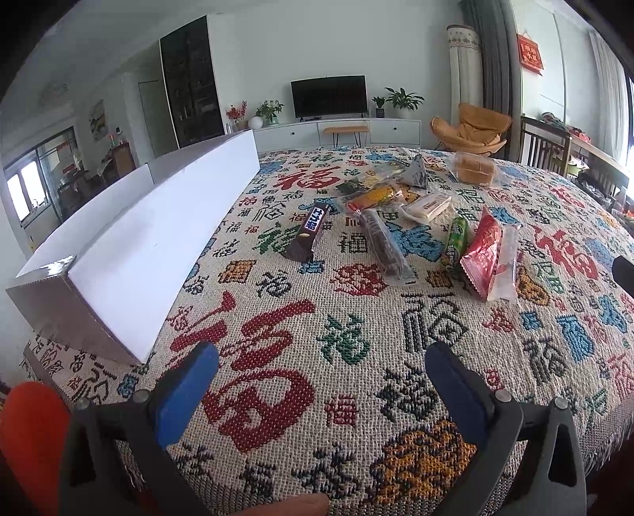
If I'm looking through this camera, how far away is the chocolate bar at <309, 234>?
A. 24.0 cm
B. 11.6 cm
A
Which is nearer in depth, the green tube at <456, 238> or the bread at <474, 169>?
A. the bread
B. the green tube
B
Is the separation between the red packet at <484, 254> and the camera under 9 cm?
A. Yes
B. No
B
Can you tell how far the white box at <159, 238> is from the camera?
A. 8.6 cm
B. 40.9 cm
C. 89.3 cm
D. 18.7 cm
D
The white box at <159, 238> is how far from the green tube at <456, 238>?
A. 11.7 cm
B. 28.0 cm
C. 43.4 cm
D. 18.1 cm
B
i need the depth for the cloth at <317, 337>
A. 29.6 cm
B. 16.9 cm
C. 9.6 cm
B
